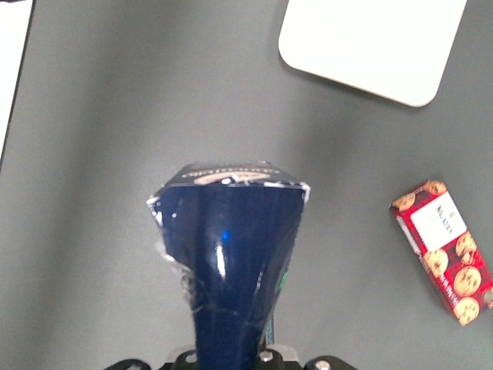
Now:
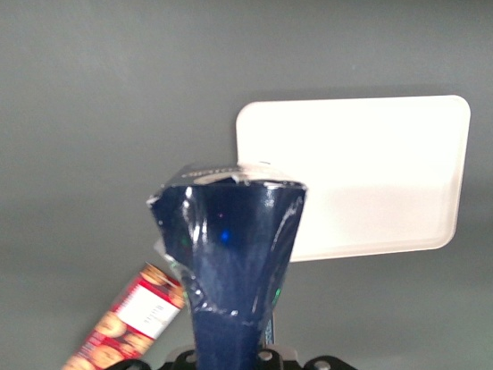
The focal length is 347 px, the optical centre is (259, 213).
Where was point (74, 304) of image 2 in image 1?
hidden
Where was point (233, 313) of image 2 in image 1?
moved
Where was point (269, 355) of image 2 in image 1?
on the gripper
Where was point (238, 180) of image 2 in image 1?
moved
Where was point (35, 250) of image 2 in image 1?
hidden
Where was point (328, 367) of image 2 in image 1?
on the gripper
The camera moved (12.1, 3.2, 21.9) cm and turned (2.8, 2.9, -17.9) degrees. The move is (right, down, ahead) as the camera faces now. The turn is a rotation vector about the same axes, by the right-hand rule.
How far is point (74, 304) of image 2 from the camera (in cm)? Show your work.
Match in image 1: hidden, so can't triangulate
Depth by eye ~ 50.3 cm
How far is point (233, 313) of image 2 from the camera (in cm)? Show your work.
Match in image 1: it moved, so can't triangulate
Depth by eye ~ 8.7 cm
